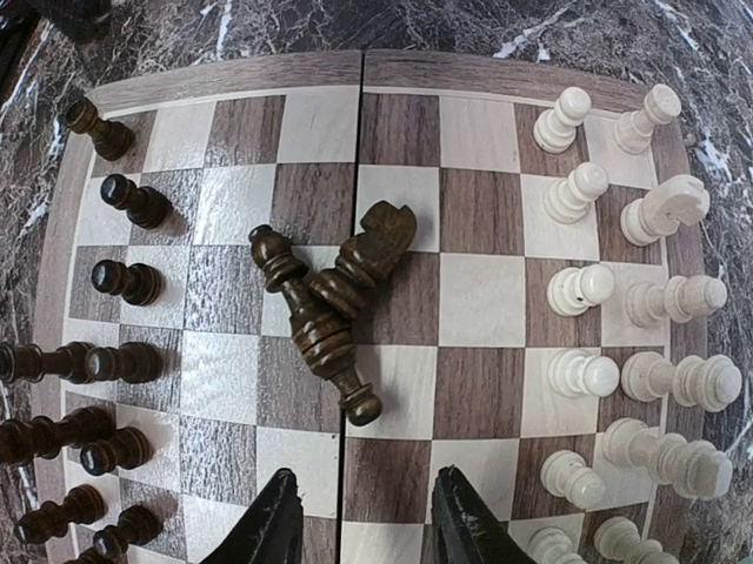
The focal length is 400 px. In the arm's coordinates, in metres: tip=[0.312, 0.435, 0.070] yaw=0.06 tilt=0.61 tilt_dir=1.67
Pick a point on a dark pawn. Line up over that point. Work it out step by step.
Dark pawn: pixel (147, 208)
Spot straight below the gripper: (370, 458)
Error right in the image ≈ -0.080 m
Error up in the image ≈ 0.085 m
Image right, in the arm's axes = (cos(yaw), sin(yaw)) = (cos(0.06), sin(0.06)) = (0.998, 0.060)
Image up, in the arm's axes = (-sin(yaw), cos(yaw)) = (-0.060, 0.998)
Move = error right × image right + error up × image up = -0.080 × (0.998, 0.060) + 0.085 × (-0.060, 0.998) = (-0.085, 0.080) m
Target = tip + move = (0.312, 0.435) + (-0.085, 0.080) = (0.227, 0.515) m
Length of the move = √((-0.085)² + 0.080²) = 0.117 m
Lined up before the move (within 0.02 m)? 0.117 ≥ 0.02, so no
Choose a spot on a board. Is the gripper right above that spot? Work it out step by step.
Board: pixel (286, 141)
Spot straight below the gripper: (370, 458)
Error right in the image ≈ -0.029 m
Error up in the image ≈ 0.111 m
Image right, in the arm's axes = (cos(yaw), sin(yaw)) = (cos(0.06), sin(0.06)) = (0.998, 0.060)
Image up, in the arm's axes = (-sin(yaw), cos(yaw)) = (-0.060, 0.998)
Move = error right × image right + error up × image up = -0.029 × (0.998, 0.060) + 0.111 × (-0.060, 0.998) = (-0.036, 0.109) m
Target = tip + move = (0.312, 0.435) + (-0.036, 0.109) = (0.276, 0.544) m
Length of the move = √((-0.036)² + 0.109²) = 0.115 m
Lined up (within 0.02 m)? 0.115 ≥ 0.02, so no
